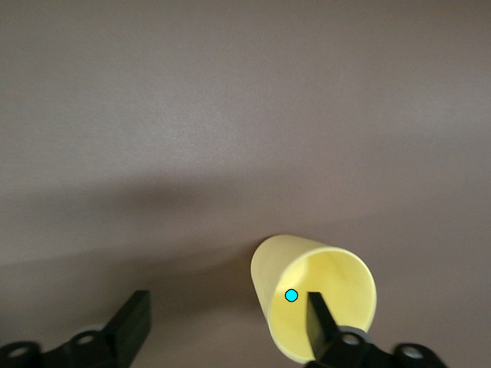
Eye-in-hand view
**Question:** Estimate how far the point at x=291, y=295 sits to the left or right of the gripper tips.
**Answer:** right 0.049 m

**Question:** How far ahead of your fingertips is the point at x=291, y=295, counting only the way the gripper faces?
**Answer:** 0.101 m

